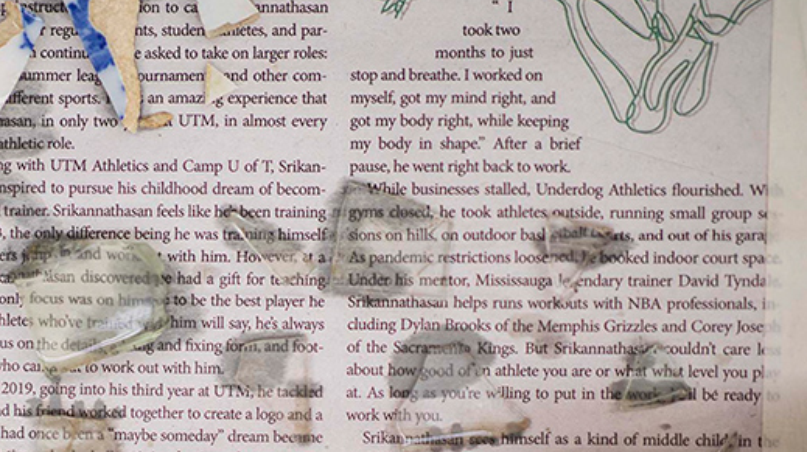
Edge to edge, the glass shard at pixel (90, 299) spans 2.7 cm.
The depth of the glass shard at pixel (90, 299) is 25.4 cm.
